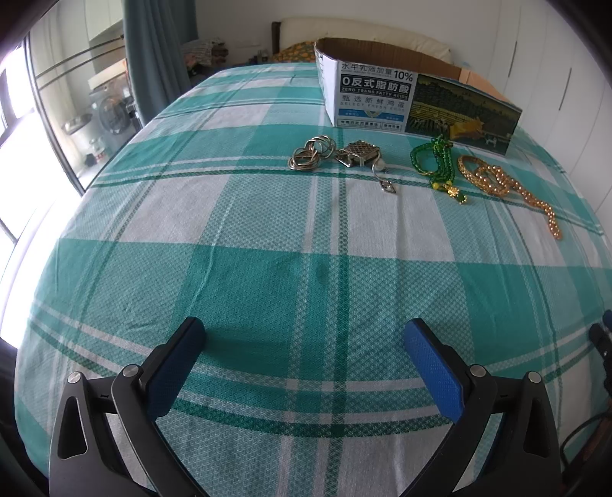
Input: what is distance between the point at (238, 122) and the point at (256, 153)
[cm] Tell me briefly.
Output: From the point at (238, 122) to the point at (256, 153) it is 8.9 centimetres.
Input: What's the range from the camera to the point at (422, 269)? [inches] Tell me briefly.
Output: The range from the camera to the point at (422, 269) is 5.2 inches.
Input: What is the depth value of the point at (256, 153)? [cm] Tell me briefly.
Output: Seen from the camera, the point at (256, 153) lies at a depth of 20.4 centimetres.
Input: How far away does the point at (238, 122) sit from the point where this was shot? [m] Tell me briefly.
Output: The camera sees the point at (238, 122) at a depth of 0.250 metres.
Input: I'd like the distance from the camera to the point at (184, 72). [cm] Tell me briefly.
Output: The z-distance from the camera to the point at (184, 72) is 121.2 centimetres.
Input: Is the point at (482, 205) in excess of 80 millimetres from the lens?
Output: Yes
